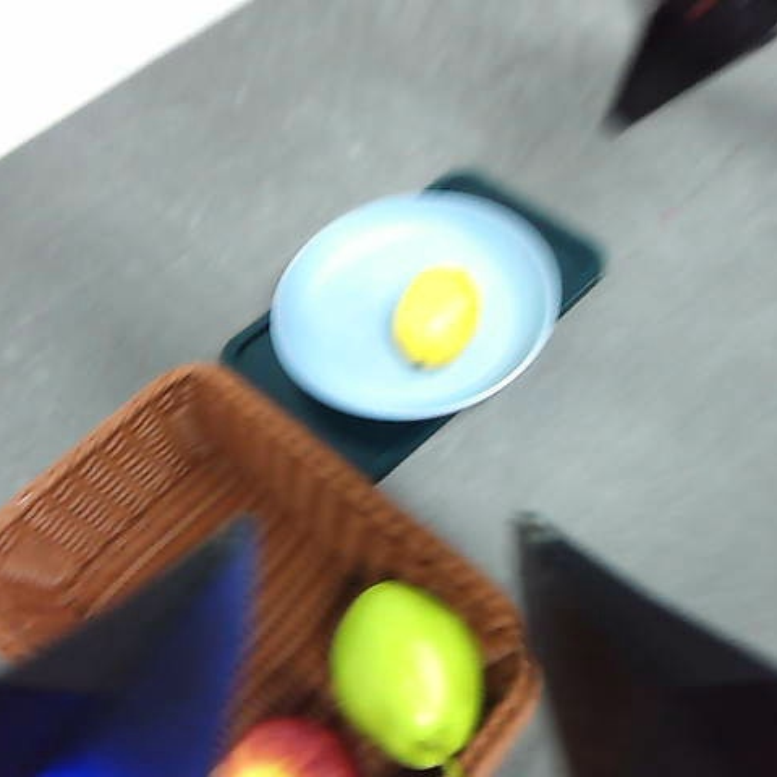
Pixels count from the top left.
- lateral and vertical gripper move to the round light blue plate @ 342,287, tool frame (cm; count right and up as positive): (-3.2, -5.2)
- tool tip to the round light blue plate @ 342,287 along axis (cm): 44.2
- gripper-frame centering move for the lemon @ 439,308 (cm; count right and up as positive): (+3.7, -4.9)
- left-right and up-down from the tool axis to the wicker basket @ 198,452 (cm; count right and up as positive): (-12.6, -14.2)
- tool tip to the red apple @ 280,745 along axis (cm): 13.9
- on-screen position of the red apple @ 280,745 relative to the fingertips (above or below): below
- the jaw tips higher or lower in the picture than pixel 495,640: higher
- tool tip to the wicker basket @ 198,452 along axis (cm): 33.5
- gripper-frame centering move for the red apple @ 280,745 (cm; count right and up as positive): (-4.6, -19.4)
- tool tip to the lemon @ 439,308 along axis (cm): 36.2
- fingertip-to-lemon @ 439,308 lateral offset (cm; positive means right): +3.7
